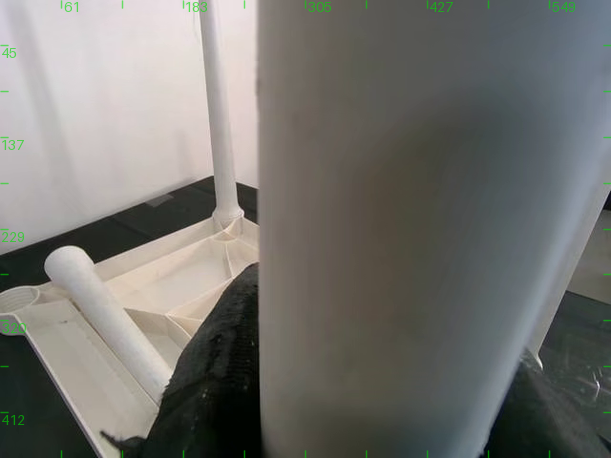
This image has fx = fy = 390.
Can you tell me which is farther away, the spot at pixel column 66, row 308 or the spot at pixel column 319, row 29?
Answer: the spot at pixel column 66, row 308
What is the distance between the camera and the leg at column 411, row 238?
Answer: 2.1 in
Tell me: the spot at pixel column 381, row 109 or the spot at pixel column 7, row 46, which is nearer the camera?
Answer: the spot at pixel column 381, row 109
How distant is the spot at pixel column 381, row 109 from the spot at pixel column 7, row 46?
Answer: 25.2 in
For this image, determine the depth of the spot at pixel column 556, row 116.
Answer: 2.1 in
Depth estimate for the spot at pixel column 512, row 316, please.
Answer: 2.4 in
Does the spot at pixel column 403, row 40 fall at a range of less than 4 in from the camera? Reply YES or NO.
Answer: YES
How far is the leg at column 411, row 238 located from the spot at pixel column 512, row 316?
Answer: 0.9 in
